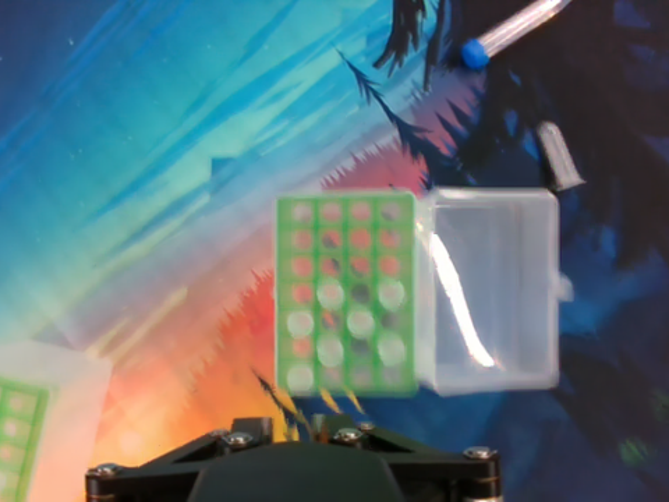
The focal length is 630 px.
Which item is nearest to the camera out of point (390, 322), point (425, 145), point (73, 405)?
point (390, 322)

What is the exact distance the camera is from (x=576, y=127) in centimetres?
51.8

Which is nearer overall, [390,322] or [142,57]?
[390,322]

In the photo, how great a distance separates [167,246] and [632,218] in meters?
0.38

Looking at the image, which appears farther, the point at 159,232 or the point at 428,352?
the point at 159,232

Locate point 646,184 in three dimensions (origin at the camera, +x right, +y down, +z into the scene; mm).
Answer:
(247, -52, 518)

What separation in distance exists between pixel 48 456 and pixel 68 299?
5.62 inches

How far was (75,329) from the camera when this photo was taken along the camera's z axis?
0.52m

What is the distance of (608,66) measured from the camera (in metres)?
0.52

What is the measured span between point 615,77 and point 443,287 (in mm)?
219

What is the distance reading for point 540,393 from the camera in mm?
519

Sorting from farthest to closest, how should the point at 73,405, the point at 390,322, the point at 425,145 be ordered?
the point at 425,145 > the point at 73,405 > the point at 390,322

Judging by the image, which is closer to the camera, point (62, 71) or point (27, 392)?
point (27, 392)

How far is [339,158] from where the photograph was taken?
1.703 feet

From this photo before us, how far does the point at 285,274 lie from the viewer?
1.260 feet

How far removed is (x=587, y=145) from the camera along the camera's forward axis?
0.52 m

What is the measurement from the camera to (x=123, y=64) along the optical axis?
52.1cm

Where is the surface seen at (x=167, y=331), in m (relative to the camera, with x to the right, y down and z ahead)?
(-0.140, 0.067, 0.520)

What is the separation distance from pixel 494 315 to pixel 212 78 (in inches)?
11.59

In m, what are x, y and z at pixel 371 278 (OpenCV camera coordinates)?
(0.022, 0.016, 0.379)

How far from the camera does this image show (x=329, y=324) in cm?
37.7

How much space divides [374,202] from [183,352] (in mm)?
233

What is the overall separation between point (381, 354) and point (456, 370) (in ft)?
0.36
